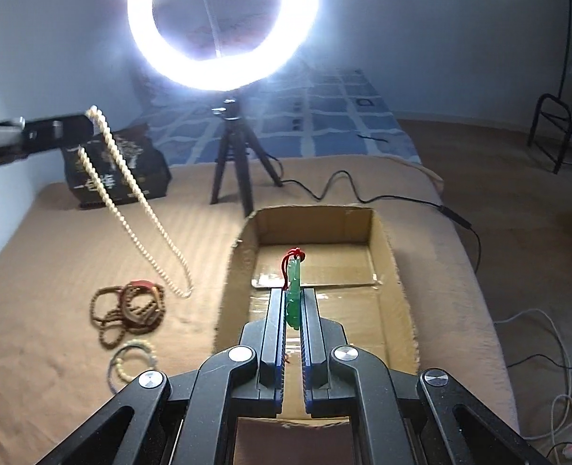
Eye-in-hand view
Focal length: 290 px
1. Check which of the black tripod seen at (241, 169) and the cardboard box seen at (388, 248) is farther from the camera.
the black tripod
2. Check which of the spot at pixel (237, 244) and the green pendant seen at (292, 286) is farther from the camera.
the spot at pixel (237, 244)
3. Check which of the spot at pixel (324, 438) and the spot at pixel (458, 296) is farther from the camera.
the spot at pixel (458, 296)
